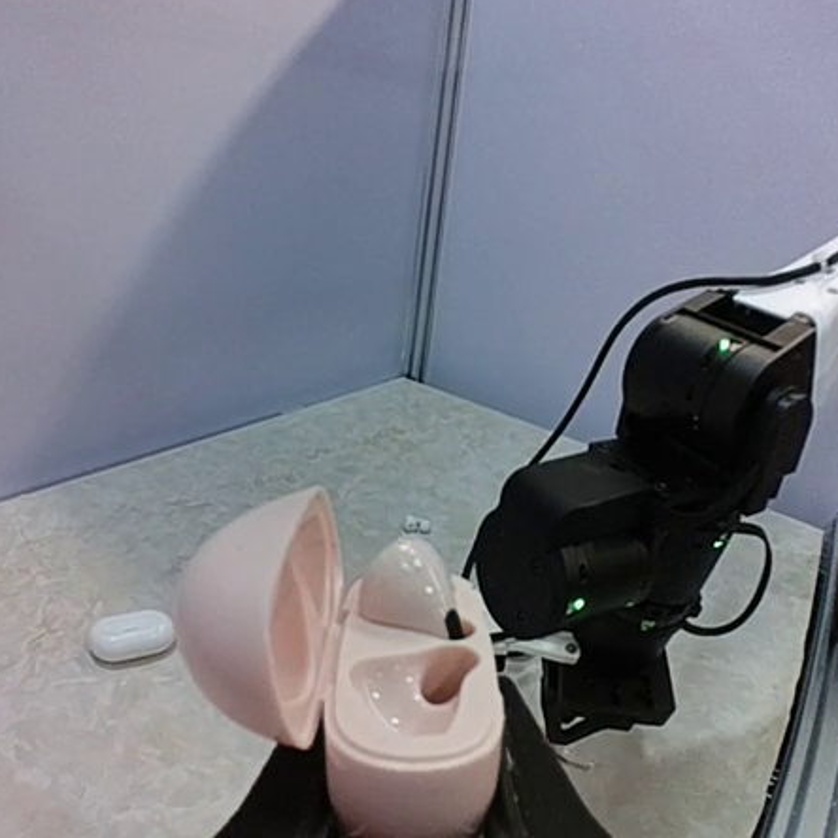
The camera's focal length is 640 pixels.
After a vertical flip of this frame, where would the pale pink charging case near [282, 650] appear: left or right?
A. left B. right
A.
Which vertical edge of the frame is not the closest one to the pale pink charging case near [282, 650], right or left?
A. right B. left
A.
